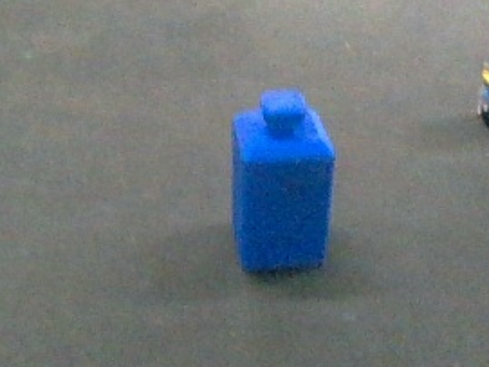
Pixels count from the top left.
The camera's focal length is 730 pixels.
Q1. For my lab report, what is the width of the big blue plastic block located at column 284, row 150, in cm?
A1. 5 cm

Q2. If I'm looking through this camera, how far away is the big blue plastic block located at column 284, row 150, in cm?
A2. 36 cm

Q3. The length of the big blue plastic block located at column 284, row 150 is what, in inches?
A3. 4 in

